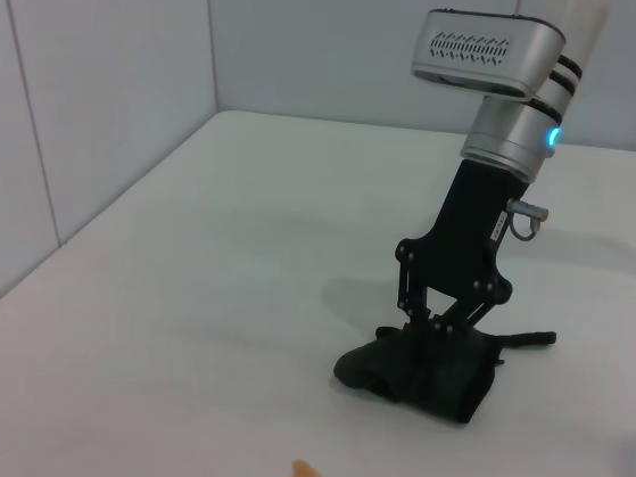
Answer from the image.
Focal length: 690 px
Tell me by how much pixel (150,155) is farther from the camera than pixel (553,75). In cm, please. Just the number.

38.1

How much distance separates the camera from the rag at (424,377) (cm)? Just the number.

49.0

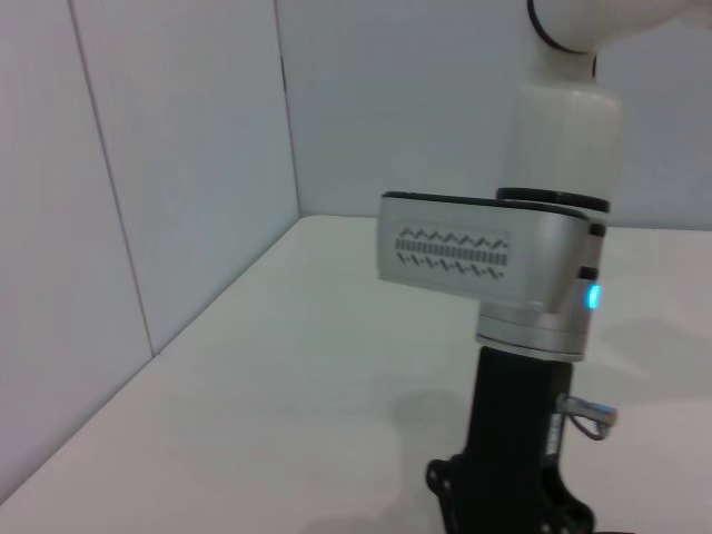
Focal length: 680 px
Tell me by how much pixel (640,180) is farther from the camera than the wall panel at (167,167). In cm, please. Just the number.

19.2

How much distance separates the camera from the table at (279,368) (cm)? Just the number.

64.5

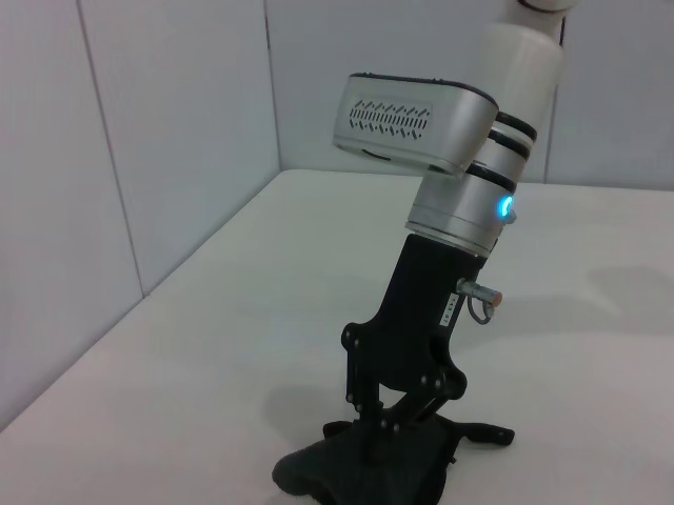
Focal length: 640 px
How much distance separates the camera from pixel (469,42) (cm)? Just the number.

84.3

